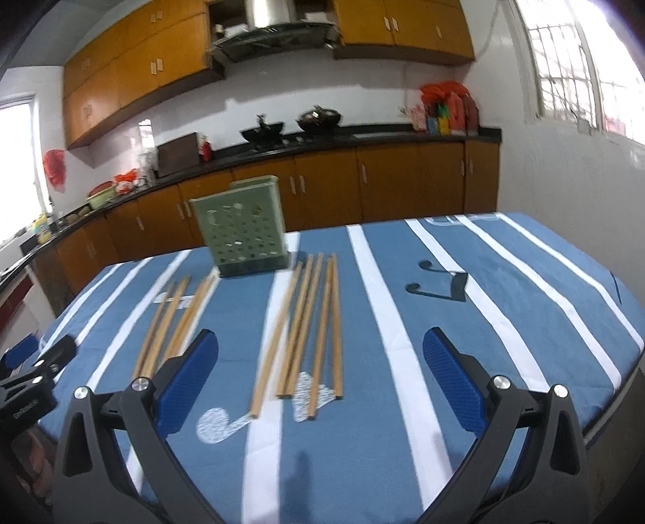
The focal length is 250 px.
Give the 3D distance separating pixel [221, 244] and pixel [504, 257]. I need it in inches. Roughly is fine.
approx 19 in
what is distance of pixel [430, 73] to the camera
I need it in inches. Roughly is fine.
Pixel [430, 73] sits about 62 in away.
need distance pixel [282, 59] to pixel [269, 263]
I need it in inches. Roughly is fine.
roughly 78 in
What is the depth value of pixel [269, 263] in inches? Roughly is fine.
Roughly 16 in from the viewpoint.
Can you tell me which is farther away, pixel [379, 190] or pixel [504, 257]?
Pixel [379, 190] is further away.
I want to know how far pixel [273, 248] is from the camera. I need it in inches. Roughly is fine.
Pixel [273, 248] sits about 16 in away.
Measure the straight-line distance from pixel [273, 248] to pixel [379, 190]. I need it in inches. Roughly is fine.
Roughly 51 in.
